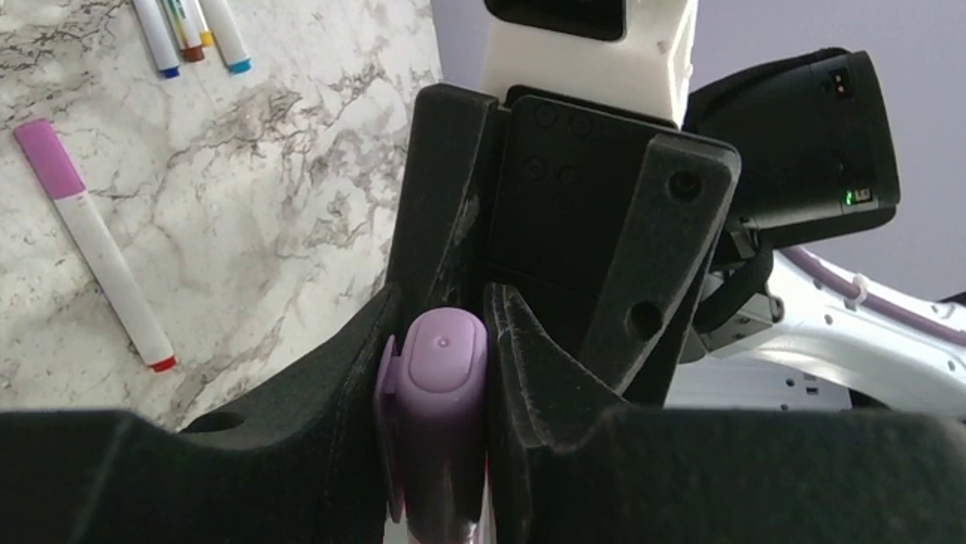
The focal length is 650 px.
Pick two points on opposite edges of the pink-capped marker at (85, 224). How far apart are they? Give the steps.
True size ≈ 12.2 cm
Edge pixels: (29, 123), (166, 370)
Size in the image = √((166 − 29)² + (370 − 123)²) = 282 px
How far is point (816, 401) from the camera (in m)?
0.441
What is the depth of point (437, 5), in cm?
70.8
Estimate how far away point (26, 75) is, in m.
0.248
